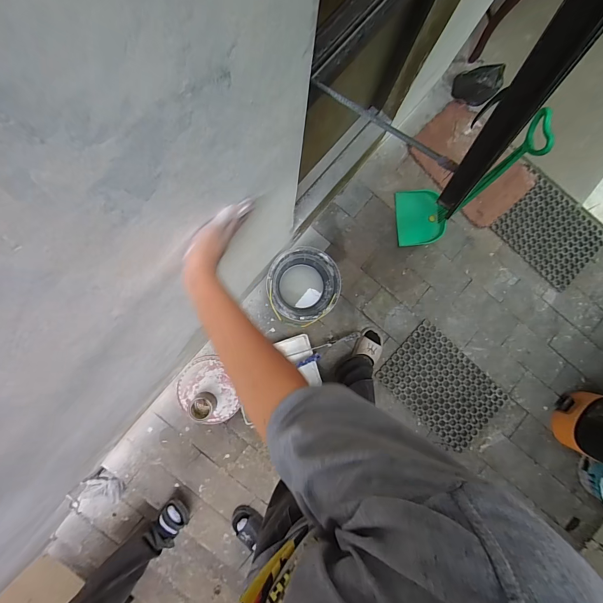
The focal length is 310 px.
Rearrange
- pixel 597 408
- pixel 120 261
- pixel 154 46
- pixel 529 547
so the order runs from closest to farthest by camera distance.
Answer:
1. pixel 529 547
2. pixel 154 46
3. pixel 120 261
4. pixel 597 408

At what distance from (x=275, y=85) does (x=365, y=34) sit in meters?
0.40

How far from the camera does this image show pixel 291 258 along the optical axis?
4.142ft

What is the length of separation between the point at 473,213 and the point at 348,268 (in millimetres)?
631

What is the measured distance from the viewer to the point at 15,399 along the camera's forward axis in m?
0.38

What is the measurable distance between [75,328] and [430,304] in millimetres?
1360

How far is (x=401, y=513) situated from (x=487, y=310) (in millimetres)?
1489

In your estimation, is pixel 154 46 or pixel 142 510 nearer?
pixel 154 46

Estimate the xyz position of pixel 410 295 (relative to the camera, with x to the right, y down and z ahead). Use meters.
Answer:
(0.503, -0.026, 1.419)

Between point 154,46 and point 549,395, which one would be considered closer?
point 154,46

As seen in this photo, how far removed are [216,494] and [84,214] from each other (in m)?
1.40

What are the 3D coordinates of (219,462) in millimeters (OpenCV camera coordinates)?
(-351, 692, 1324)

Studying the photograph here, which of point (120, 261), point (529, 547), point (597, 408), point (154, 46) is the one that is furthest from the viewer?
point (597, 408)

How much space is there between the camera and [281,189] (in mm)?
676

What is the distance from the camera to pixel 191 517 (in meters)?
1.31

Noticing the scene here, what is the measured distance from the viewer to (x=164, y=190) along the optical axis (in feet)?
1.06

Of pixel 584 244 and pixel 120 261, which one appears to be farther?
pixel 584 244

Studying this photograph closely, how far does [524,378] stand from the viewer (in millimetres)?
1407

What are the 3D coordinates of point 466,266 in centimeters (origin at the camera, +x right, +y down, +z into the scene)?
(76.7, -16.2, 143.6)

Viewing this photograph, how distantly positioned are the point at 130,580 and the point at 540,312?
1.99 metres

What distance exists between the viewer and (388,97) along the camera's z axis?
44.14 inches

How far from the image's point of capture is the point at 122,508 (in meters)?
1.42

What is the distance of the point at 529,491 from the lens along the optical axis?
1364 mm
